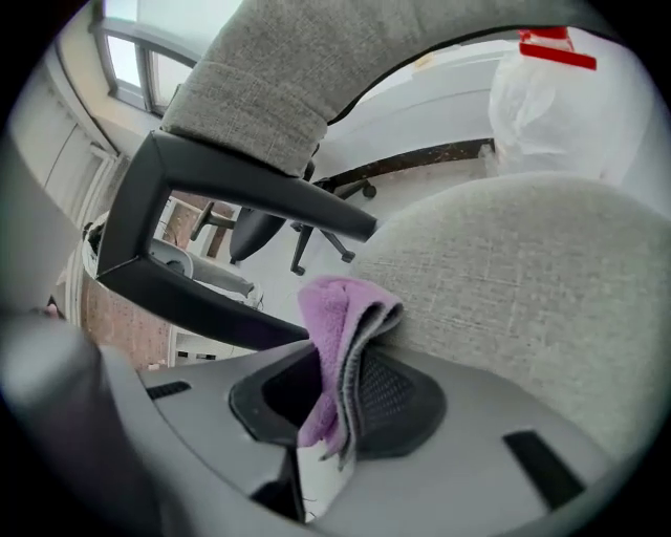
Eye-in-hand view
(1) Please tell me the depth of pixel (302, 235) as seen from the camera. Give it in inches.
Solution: 33.5 inches
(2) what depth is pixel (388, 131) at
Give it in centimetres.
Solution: 55.0 centimetres
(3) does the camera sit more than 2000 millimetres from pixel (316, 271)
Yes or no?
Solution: no
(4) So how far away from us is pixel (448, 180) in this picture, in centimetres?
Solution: 54.5 centimetres
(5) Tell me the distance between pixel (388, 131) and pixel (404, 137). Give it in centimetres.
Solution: 7.4 centimetres
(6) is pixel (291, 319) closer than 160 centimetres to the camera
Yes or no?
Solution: yes
